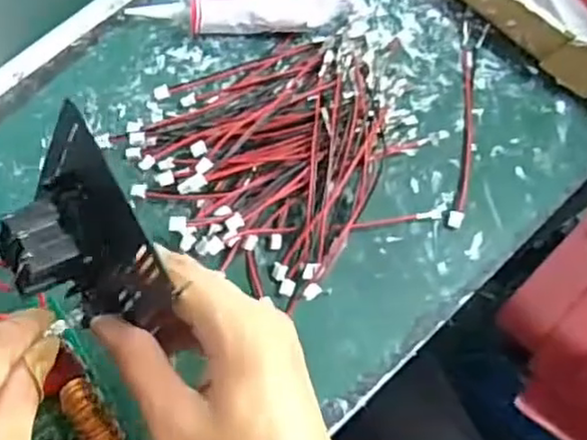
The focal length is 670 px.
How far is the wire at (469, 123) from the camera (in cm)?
39.6
